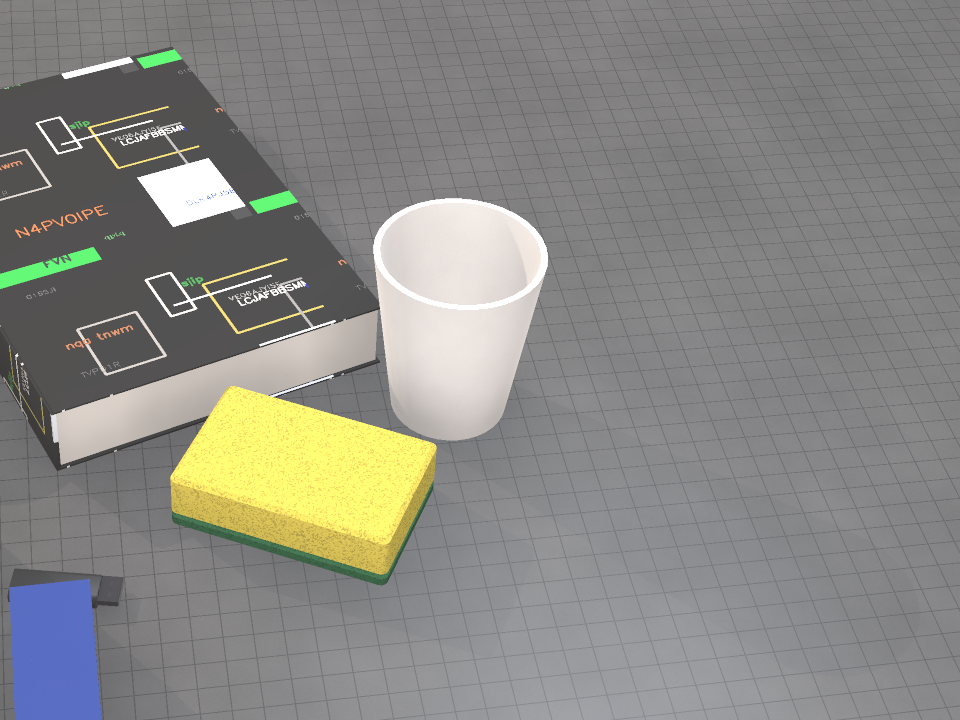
Input: Let me check the distance from the cup at (453,343) to the sponge at (304,484). In inches, please. Round it. Answer in a sentence.
Output: It comes to 4 in.
Input: Compute the depth of the cup at (453,343) in camera coordinates. In inches, please. Round it. Tell me briefly.
Output: Looks like 34 in.
Input: Work out how far pixel (264,377) is from the camera's viewpoint. In inches, please. Round it. Tell me briefly.
Output: 36 in, roughly.
Input: In terms of distance to the camera, which is greater: pixel (389,110) or pixel (416,554)? Tell me briefly.
Output: Looks like pixel (389,110).
Input: How far back from the lens is pixel (480,342)? In inches, please. Round it. Answer in a sentence.
Output: I'd say 34 in.
